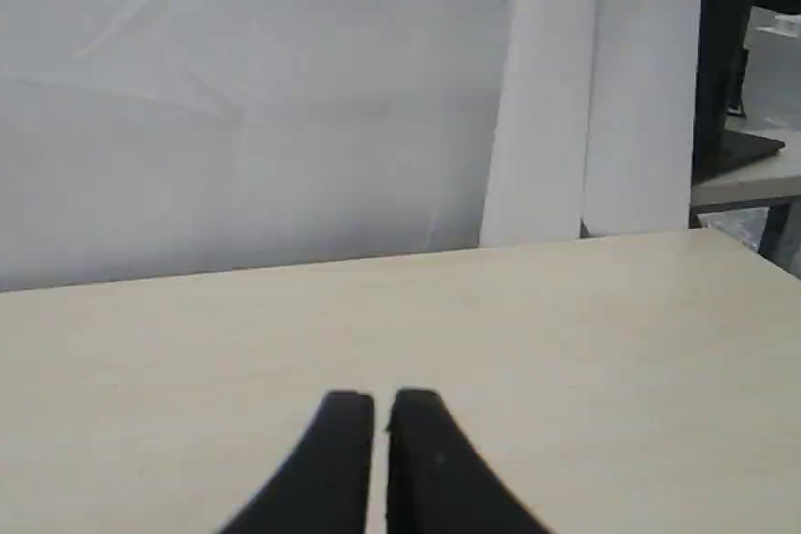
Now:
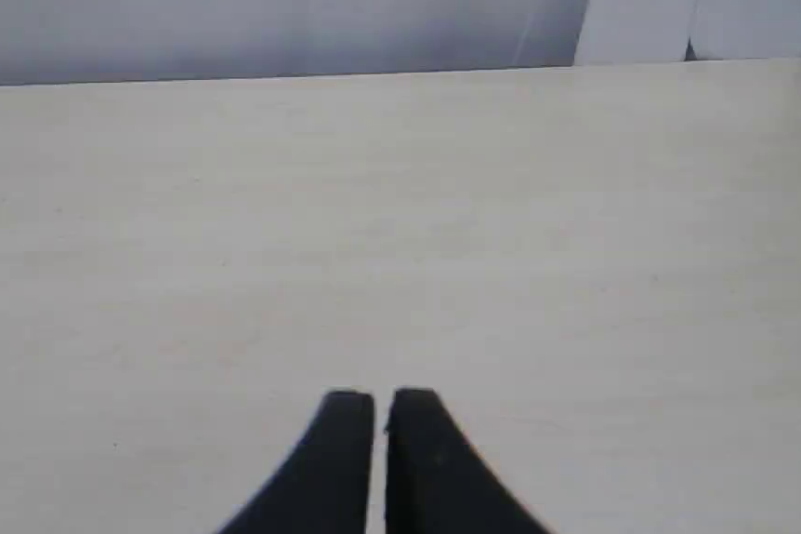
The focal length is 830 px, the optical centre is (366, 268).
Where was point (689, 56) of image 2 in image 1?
[584, 234]
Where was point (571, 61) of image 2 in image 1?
[476, 244]
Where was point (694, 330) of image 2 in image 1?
[608, 502]
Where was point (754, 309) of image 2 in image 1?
[662, 476]
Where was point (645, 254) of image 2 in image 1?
[557, 427]
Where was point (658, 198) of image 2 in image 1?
[566, 371]
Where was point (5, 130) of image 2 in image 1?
out of view
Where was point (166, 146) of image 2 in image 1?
[90, 348]
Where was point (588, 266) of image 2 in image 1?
[505, 443]
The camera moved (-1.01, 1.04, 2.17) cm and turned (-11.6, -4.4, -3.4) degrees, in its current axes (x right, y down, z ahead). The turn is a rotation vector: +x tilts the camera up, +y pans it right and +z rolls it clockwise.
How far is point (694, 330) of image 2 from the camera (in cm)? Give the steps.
Same point in image 1: (608, 502)
Lens distortion: small
Corrected for the turn = (608, 502) rotated by (11.6, 4.4, 3.4) degrees = (659, 347)
Disparity in x = 659 - 694 = -35 px
Pixels from centre = 659 - 366 = 293 px
Depth = (focal length * move right - pixels from centre * move ahead) / disparity = (830 * (-1.01) - 293 * 2.17) / (-35) = (-838.3 - 635.81) / (-35) = -1474.11 / (-35) = 42.1 cm
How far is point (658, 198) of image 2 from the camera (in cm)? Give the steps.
Same point in image 1: (566, 371)
Lens distortion: small
Corrected for the turn = (566, 371) rotated by (11.6, 4.4, 3.4) degrees = (632, 217)
Disparity in x = 632 - 658 = -26 px
Pixels from centre = 632 - 366 = 266 px
Depth = (focal length * move right - pixels from centre * move ahead) / disparity = (830 * (-1.01) - 266 * 2.17) / (-26) = (-838.3 - 577.22) / (-26) = -1415.52 / (-26) = 54.4 cm
